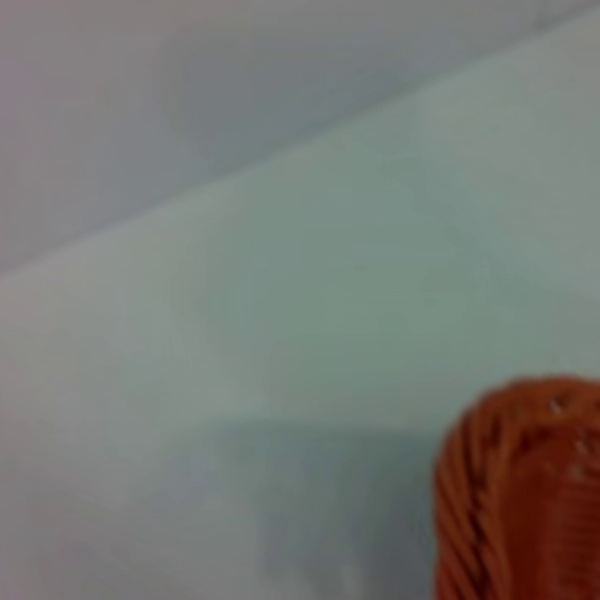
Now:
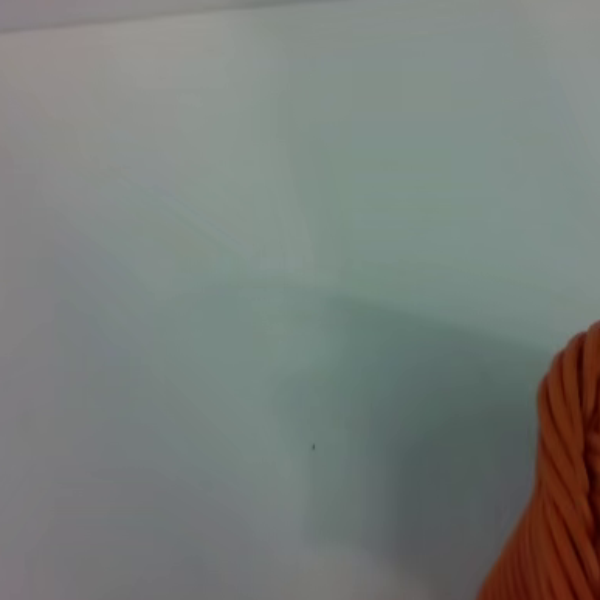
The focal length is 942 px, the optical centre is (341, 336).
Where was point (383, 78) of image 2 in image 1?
[276, 226]
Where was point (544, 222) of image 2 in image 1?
[469, 311]
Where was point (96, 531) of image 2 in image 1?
out of view
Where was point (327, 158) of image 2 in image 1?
[243, 325]
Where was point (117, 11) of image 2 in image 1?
[5, 257]
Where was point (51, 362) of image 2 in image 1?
out of view
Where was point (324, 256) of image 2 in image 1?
[266, 423]
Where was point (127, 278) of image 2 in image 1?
[80, 516]
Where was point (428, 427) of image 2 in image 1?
[414, 560]
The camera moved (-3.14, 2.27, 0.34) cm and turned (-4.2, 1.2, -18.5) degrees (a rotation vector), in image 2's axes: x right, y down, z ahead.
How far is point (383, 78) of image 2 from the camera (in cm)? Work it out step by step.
Match in image 1: (276, 226)
Lens distortion: small
With the camera's turn undone = (276, 226) rotated by (4.2, -1.2, 18.5) degrees = (306, 138)
Shift in x = 306 - 383 = -77 px
Pixels from centre = 306 - 341 = -35 px
Depth = (focal length * move right - pixels from centre * move ahead) / shift = (942 * (-3.14) - (-35) * 0.34) / (-77) = (-2957.88 - (-11.9)) / (-77) = -2945.98 / (-77) = 38.3 cm
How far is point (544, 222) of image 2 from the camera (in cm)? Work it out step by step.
Match in image 1: (469, 311)
Lens distortion: small
With the camera's turn undone = (469, 311) rotated by (4.2, -1.2, 18.5) degrees = (462, 282)
Shift in x = 462 - 544 = -82 px
Pixels from centre = 462 - 341 = 121 px
Depth = (focal length * move right - pixels from centre * move ahead) / shift = (942 * (-3.14) - 121 * 0.34) / (-82) = (-2957.88 - 41.14) / (-82) = -2999.02 / (-82) = 36.6 cm
